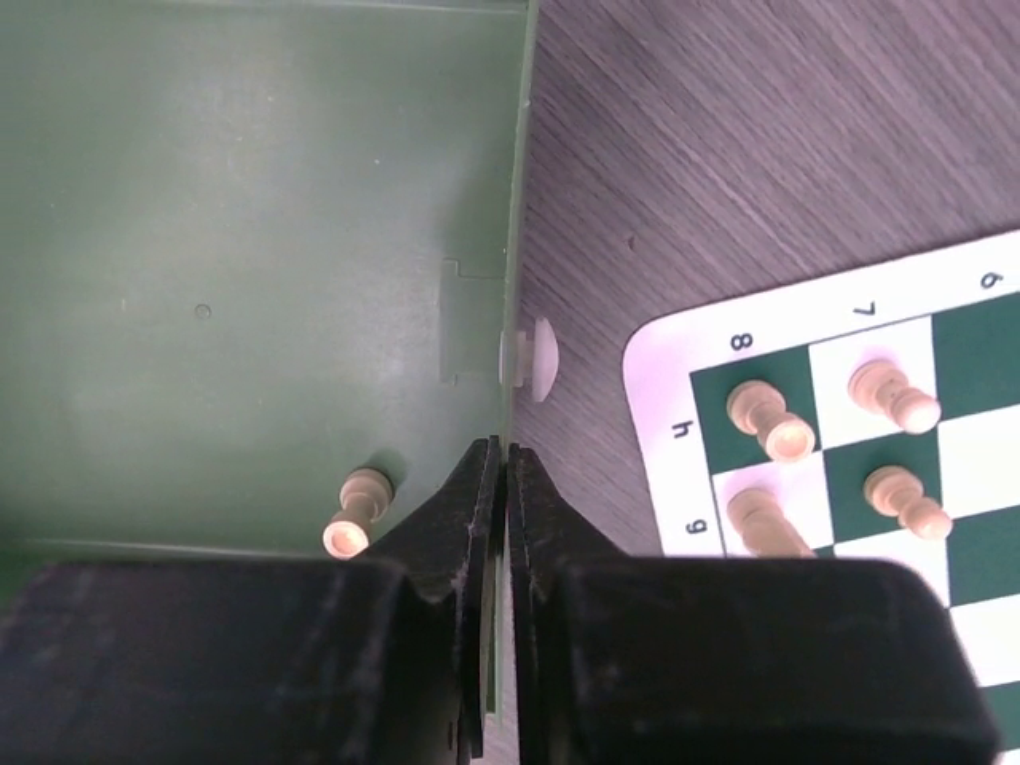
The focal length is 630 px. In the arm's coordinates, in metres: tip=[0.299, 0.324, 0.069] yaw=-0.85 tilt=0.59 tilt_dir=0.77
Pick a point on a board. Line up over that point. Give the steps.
Board: pixel (936, 311)
Where the gripper would land: (508, 396)
Offset right in the picture ≈ 0.129 m
Offset up in the picture ≈ 0.028 m
Picture right, in the arm's axes = (cos(yaw), sin(yaw)) = (cos(-0.85), sin(-0.85)) = (0.660, -0.751)
Picture up, in the arm's axes = (-sin(yaw), cos(yaw)) = (0.751, 0.660)
Move = offset right · picture right + offset up · picture up = 0.129 · (0.660, -0.751) + 0.028 · (0.751, 0.660) = (0.106, -0.078) m
New position = tip + move = (0.299, 0.324) + (0.106, -0.078) = (0.405, 0.246) m
Length of the move = √(0.106² + (-0.078)²) = 0.132 m
Lined up to begin with (within 0.02 m)? 0.132 ≥ 0.02, so no
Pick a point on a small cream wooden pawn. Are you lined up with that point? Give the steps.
Small cream wooden pawn: pixel (756, 407)
Where the gripper would land: (508, 396)
Offset right in the picture ≈ 0.074 m
Offset up in the picture ≈ 0.001 m
Picture right, in the arm's axes = (cos(yaw), sin(yaw)) = (cos(-0.85), sin(-0.85)) = (0.660, -0.751)
Picture up, in the arm's axes = (-sin(yaw), cos(yaw)) = (0.751, 0.660)
Move = offset right · picture right + offset up · picture up = 0.074 · (0.660, -0.751) + 0.001 · (0.751, 0.660) = (0.050, -0.055) m
New position = tip + move = (0.299, 0.324) + (0.050, -0.055) = (0.349, 0.269) m
Length of the move = √(0.050² + (-0.055)²) = 0.074 m
Lined up (within 0.02 m)? 0.074 ≥ 0.02, so no
